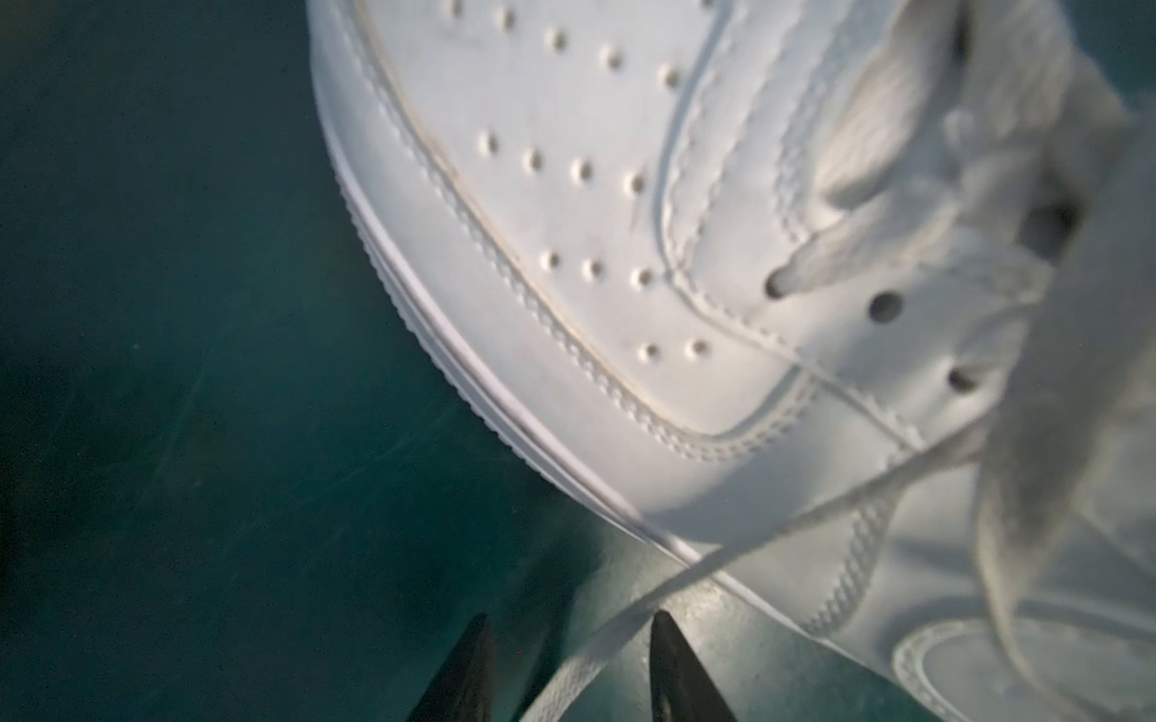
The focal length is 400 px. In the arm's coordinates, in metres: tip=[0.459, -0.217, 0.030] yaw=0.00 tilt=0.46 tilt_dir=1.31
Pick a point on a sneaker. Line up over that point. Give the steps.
Sneaker: at (716, 224)
Going straight down, the gripper lands at: (560, 584)
Gap right in the picture: about 0.017 m
Gap up in the picture: about 0.073 m
Picture right, in the arm's axes = (cos(yaw), sin(yaw)) = (cos(0.00), sin(0.00)) = (1.000, 0.000)
Picture up, in the arm's axes = (-sin(yaw), cos(yaw)) = (0.000, 1.000)
Move = gap right * picture right + gap up * picture up = 0.017 * (1.000, 0.000) + 0.073 * (0.000, 1.000) = (0.017, 0.073) m
New position = tip + move = (0.459, -0.217) + (0.017, 0.073) = (0.476, -0.144) m
Distance to move = sqrt(0.017^2 + 0.073^2) = 0.075 m
Lined up already (within 0.02 m)? 0.075 >= 0.02, so no
